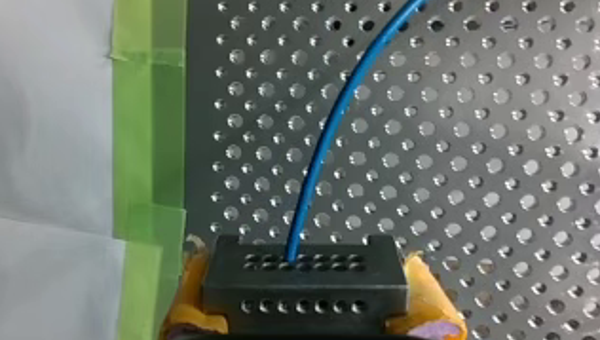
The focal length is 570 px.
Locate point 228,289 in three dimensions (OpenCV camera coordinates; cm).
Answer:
(-1.5, 2.5, 12.0)

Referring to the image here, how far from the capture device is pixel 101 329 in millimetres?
395

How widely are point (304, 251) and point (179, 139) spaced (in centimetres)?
25.8

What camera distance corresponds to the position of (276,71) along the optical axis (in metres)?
0.359

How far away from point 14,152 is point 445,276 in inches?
11.98

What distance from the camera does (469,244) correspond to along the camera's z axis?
1.128 ft

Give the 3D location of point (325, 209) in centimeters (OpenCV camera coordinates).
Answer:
(1.6, 2.5, 35.7)

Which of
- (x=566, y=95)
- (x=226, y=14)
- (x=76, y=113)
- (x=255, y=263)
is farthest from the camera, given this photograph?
(x=76, y=113)

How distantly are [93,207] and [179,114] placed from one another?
0.293 ft

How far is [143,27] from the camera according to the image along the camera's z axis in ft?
1.228

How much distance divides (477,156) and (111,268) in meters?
0.251

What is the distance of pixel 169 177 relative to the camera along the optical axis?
0.376 m

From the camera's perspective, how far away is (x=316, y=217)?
35.9cm

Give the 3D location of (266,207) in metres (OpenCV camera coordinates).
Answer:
(-0.021, 0.024, 0.365)

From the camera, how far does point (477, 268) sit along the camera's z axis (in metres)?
0.341

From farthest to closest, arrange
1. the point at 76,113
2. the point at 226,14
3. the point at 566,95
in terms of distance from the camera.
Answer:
the point at 76,113 > the point at 226,14 > the point at 566,95

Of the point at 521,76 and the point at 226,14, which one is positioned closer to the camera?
the point at 521,76

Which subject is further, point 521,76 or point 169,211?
point 169,211

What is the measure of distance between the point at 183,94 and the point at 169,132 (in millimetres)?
26

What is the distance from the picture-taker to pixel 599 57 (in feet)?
1.058

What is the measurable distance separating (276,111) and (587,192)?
188 millimetres

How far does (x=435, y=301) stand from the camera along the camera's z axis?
0.123 metres

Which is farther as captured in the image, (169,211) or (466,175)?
(169,211)
